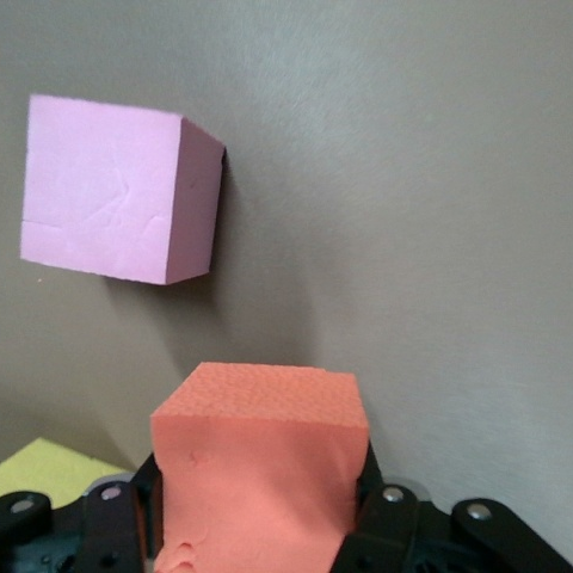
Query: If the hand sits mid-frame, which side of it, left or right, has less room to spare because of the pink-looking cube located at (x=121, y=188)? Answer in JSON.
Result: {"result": "left"}
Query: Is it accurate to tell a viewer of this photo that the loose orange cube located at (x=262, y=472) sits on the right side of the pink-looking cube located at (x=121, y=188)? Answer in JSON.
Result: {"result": "yes"}
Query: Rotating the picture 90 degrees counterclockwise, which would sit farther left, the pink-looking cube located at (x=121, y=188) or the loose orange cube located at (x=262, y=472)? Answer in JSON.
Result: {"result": "the pink-looking cube"}
